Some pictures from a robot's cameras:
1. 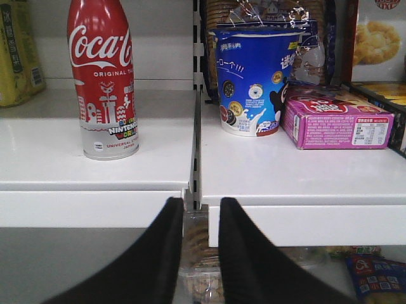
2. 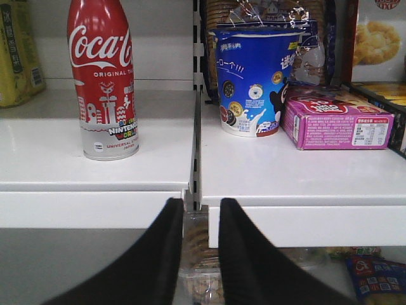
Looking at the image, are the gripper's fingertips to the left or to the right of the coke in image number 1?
right
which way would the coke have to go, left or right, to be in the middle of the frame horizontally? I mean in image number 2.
right
